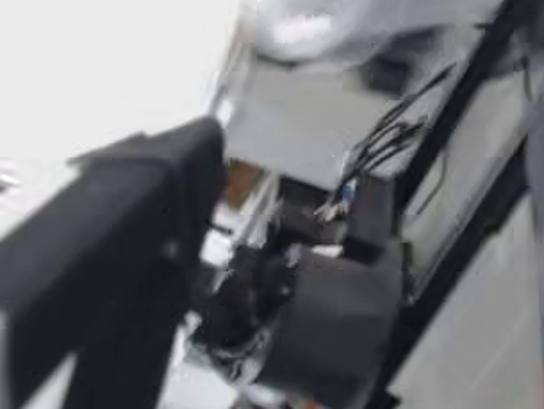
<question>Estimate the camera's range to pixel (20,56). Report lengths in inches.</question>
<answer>approximately 141.8 inches</answer>
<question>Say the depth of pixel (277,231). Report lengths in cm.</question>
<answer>approximately 85.2 centimetres</answer>
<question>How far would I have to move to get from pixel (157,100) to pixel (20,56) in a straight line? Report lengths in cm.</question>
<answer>approximately 45.3 centimetres</answer>
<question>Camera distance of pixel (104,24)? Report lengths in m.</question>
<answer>approximately 3.489 metres</answer>
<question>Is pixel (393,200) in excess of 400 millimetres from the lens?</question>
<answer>yes</answer>
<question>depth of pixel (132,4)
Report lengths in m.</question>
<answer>approximately 3.439 metres</answer>
